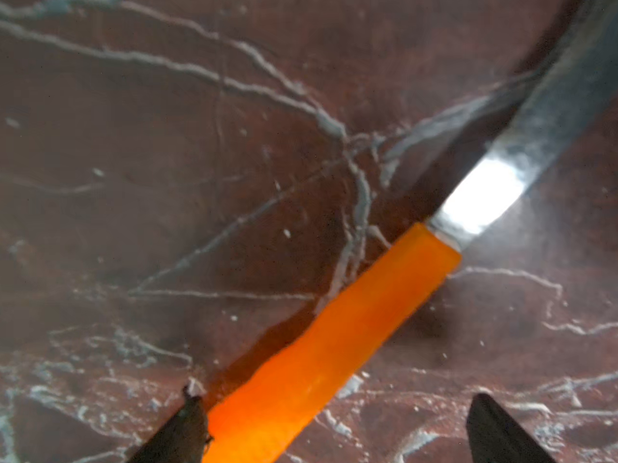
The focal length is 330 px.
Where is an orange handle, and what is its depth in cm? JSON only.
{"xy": [263, 415], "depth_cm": 8.9}
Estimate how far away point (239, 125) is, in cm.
7.1
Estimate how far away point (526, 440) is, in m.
0.07
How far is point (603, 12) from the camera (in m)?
0.06
